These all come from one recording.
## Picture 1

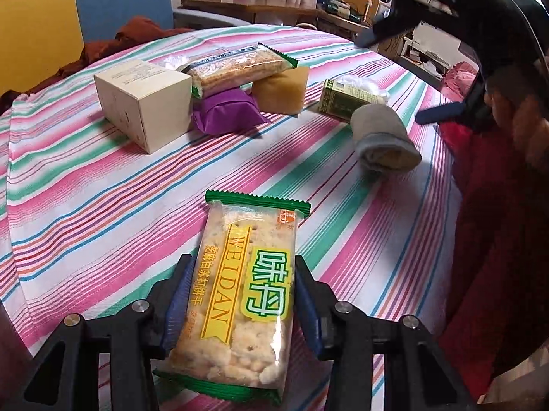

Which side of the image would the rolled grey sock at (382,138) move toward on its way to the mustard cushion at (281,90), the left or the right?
left
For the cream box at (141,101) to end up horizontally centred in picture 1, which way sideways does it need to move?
right
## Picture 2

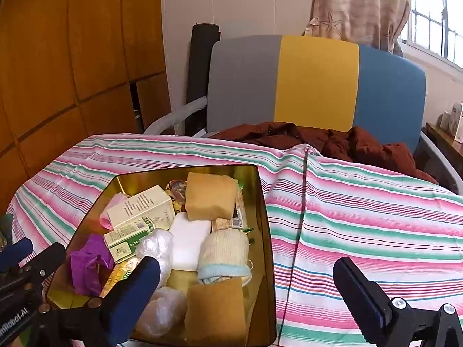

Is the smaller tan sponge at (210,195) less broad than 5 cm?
No.
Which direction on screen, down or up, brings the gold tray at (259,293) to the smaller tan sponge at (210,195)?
up
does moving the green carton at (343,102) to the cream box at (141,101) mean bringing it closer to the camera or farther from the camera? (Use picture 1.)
closer
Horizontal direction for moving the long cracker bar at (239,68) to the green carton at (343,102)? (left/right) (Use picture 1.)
right
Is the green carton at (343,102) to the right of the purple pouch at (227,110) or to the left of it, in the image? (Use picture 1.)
right
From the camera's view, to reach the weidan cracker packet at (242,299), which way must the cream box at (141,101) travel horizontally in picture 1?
right
